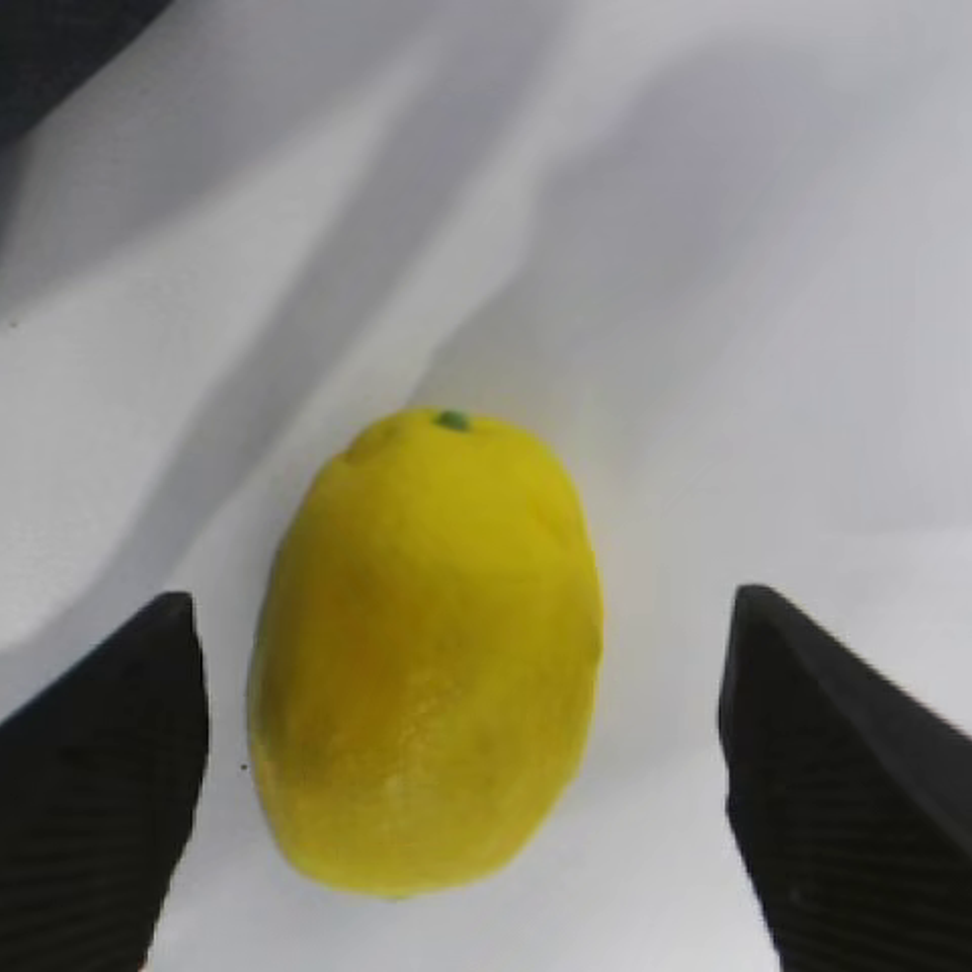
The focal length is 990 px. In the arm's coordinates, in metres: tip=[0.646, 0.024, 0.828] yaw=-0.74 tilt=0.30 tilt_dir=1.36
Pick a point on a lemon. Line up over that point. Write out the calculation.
Lemon: pixel (422, 649)
Where the gripper would land: (465, 634)
Error right in the picture ~ -0.006 m
Error up in the picture ~ -0.003 m
Picture right, in the arm's axes = (cos(yaw), sin(yaw)) = (cos(-0.74), sin(-0.74)) = (0.738, -0.674)
Picture up, in the arm's axes = (-sin(yaw), cos(yaw)) = (0.674, 0.738)
Move = error right * picture right + error up * picture up = -0.006 * (0.738, -0.674) + (-0.003) * (0.674, 0.738) = (-0.006, 0.002) m
Goal = tip + move = (0.646, 0.024) + (-0.006, 0.002) = (0.640, 0.026) m
Length of the move = sqrt((-0.006)**2 + 0.002**2) = 0.006 m
Lined up before the move (within 0.02 m)? 0.006 < 0.02, so yes
